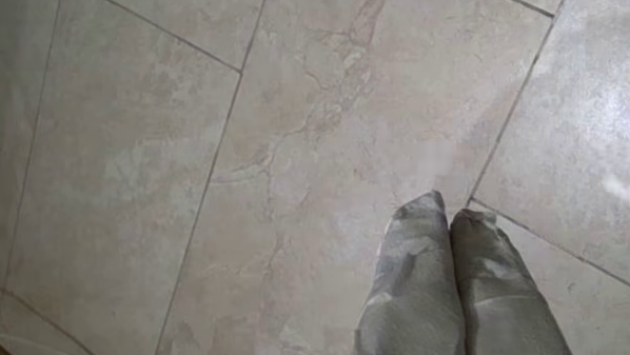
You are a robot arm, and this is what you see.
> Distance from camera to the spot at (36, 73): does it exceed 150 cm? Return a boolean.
false
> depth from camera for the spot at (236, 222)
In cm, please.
95 cm
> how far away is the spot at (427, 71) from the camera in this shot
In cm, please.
78 cm
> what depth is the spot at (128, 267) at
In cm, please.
108 cm
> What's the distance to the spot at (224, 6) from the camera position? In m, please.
0.93 m
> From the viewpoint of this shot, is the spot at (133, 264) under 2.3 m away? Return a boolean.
true
